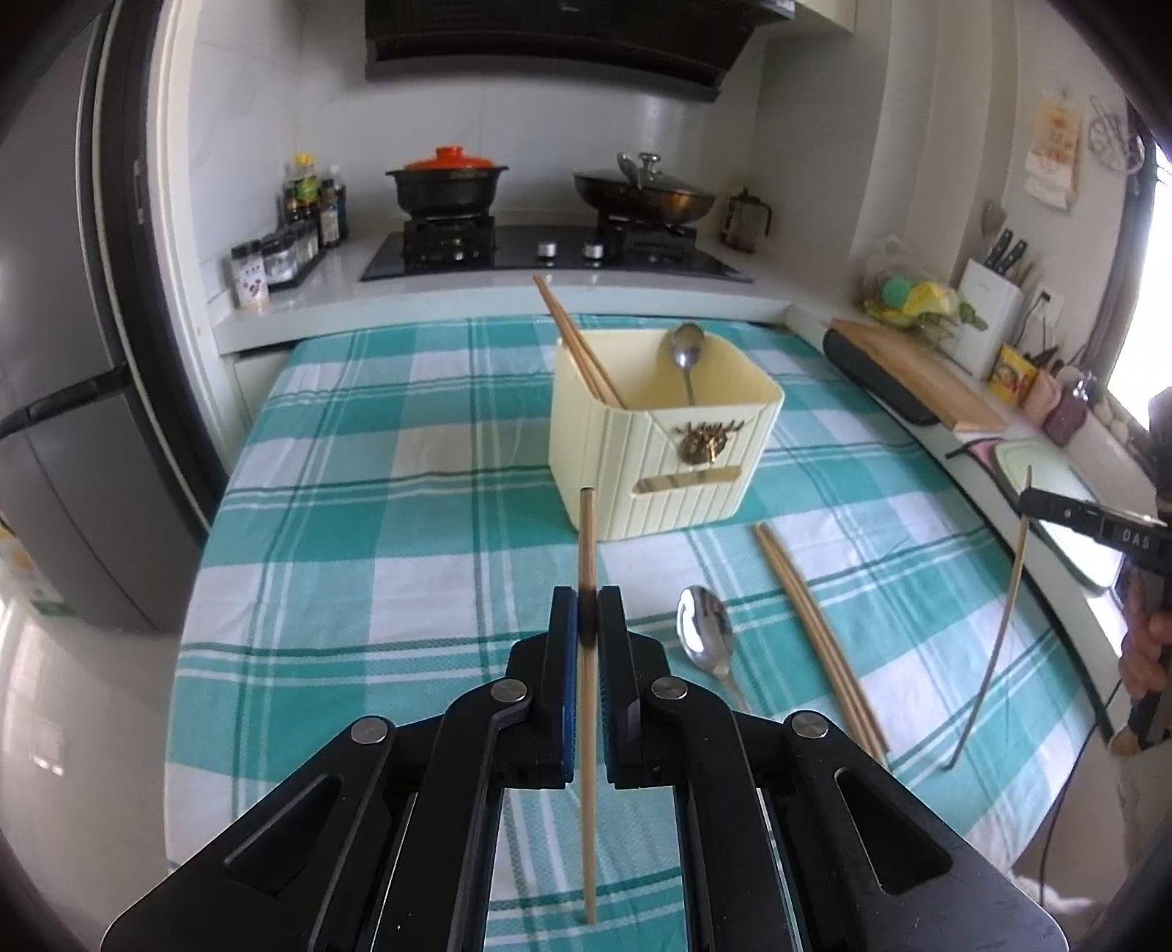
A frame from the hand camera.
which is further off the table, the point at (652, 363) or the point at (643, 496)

The point at (652, 363) is higher.

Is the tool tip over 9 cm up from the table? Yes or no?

Yes

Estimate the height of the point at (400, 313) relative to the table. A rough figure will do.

Its height is 3 cm.

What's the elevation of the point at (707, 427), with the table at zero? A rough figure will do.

Its height is 11 cm.

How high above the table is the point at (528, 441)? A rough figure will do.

Its height is 0 cm.

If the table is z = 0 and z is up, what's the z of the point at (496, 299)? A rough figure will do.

Its height is 4 cm.

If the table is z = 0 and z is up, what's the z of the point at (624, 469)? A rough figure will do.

It's 8 cm up.

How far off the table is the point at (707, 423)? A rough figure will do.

Its height is 11 cm.

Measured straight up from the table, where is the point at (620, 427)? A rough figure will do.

Its height is 11 cm.

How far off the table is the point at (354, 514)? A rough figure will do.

Its height is 0 cm.

